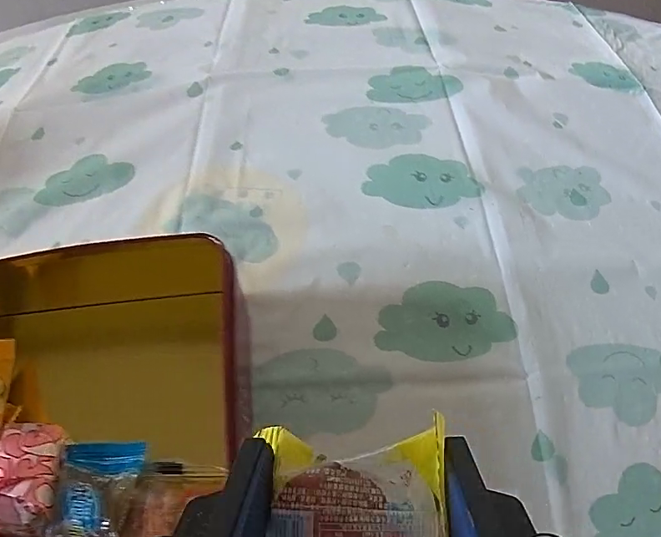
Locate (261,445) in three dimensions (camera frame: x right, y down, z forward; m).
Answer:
(-0.015, 0.038, 0.107)

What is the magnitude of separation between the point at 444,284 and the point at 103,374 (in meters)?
0.175

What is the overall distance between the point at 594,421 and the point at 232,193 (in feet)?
0.749

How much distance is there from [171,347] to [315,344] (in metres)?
0.070

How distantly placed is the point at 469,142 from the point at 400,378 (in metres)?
0.169

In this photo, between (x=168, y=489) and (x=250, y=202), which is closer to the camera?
(x=168, y=489)

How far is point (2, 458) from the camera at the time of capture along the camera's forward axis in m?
0.170

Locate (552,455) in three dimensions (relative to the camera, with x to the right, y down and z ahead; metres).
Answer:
(0.099, 0.082, 0.202)

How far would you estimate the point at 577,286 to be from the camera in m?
0.253

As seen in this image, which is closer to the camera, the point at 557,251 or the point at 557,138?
the point at 557,251

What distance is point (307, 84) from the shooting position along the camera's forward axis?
1.156ft

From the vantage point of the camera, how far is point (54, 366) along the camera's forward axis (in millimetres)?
231

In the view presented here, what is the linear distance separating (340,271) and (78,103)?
0.263 m

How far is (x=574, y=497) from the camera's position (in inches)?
7.51

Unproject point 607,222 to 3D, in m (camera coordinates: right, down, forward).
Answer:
(0.166, -0.031, 0.279)

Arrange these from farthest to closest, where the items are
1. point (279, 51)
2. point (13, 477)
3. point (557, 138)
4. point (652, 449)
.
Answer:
point (279, 51) → point (557, 138) → point (652, 449) → point (13, 477)

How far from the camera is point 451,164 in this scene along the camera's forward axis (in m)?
0.302

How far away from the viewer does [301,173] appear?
0.301 m

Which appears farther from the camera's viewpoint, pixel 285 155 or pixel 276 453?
pixel 285 155

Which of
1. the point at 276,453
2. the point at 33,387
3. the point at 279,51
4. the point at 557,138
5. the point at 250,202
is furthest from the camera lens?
the point at 279,51

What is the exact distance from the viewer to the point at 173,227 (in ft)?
0.919

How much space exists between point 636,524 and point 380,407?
0.435ft

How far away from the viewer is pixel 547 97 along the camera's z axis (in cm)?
35.0
